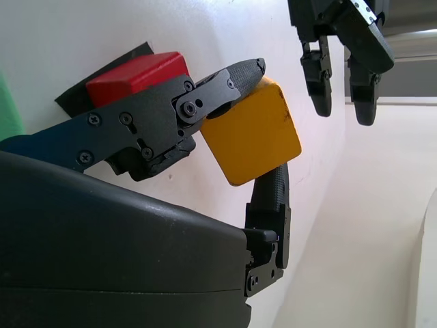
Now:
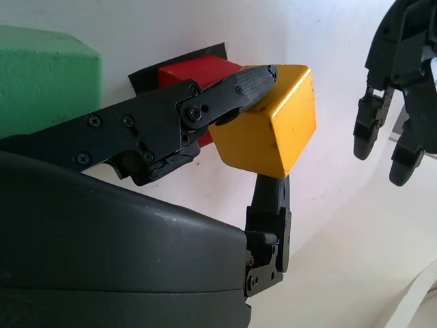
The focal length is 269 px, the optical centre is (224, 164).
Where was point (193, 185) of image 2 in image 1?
[174, 200]
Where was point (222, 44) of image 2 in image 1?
[146, 43]
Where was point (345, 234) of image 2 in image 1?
[345, 203]
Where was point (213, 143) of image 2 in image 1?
hidden
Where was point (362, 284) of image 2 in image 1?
[381, 243]
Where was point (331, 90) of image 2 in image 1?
[273, 66]
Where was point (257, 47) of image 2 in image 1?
[182, 40]
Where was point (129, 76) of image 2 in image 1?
[56, 100]
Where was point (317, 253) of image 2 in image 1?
[327, 233]
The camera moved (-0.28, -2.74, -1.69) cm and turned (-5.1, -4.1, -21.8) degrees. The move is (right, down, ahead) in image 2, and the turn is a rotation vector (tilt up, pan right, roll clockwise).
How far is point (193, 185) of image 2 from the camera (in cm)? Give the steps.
Match in image 1: (174, 200)
Lens distortion: small
Without the rotation = (174, 200) rotated by (5.1, 4.1, 21.8) degrees = (188, 159)
Parallax in y = 159 − 185 = -26 px
Pixels from centre = 159 − 164 = -5 px
Depth = (focal length × move down − pixels from centre × move ahead) / parallax = (269 × (-2.74) − (-5) × (-1.69)) / (-26) = (-737.06 − 8.45) / (-26) = -745.51 / (-26) = 28.7 cm
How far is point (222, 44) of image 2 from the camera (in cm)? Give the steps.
Match in image 1: (146, 43)
Lens distortion: small
Without the rotation = (146, 43) rotated by (5.1, 4.1, 21.8) degrees = (219, -3)
Parallax in y = -3 − 44 = -47 px
Pixels from centre = -3 − 164 = -167 px
Depth = (focal length × move down − pixels from centre × move ahead) / parallax = (269 × (-2.74) − (-167) × (-1.69)) / (-47) = (-737.06 − 282.23) / (-47) = -1019.29 / (-47) = 21.7 cm
